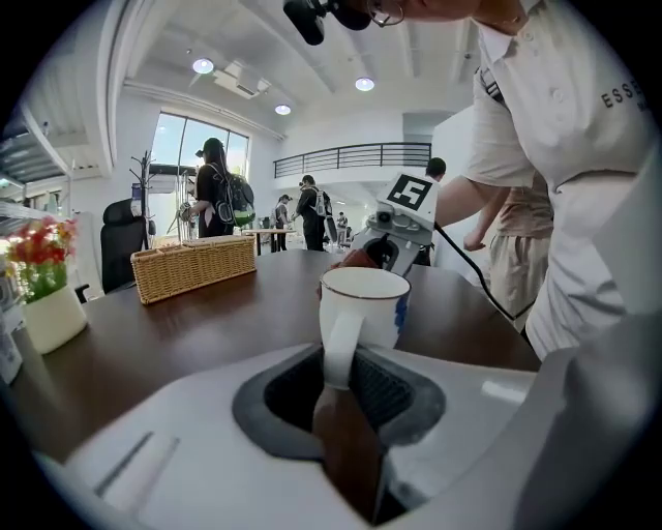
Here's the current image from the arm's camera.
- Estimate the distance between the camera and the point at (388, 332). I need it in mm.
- 112 mm
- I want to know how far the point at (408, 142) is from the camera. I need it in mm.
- 3543 mm
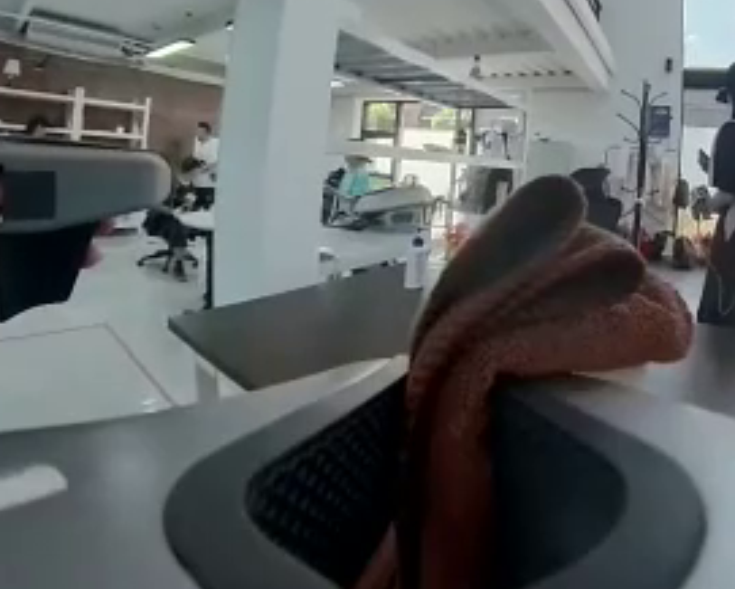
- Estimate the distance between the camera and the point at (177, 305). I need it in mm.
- 3814 mm
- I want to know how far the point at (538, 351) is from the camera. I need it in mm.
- 88 mm
